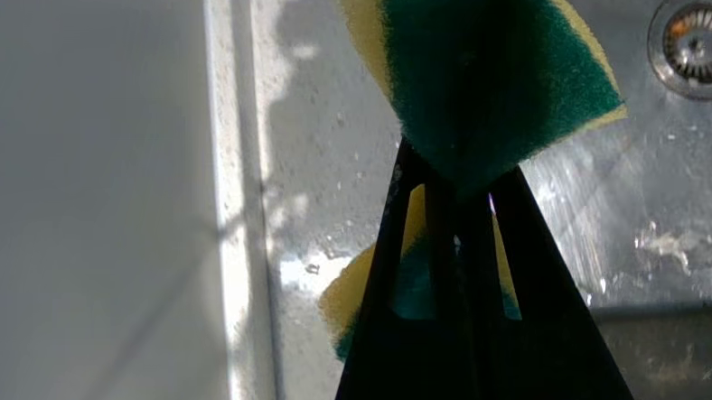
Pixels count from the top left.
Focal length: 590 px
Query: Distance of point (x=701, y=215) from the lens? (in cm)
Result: 58.3 cm.
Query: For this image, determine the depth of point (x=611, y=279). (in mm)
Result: 581 mm.
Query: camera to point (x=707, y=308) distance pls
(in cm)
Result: 56.9 cm.
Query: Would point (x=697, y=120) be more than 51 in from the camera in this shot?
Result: Nope.
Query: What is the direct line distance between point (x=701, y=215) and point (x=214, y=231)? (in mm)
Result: 496 mm.
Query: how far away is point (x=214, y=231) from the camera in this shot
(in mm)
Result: 346 mm.
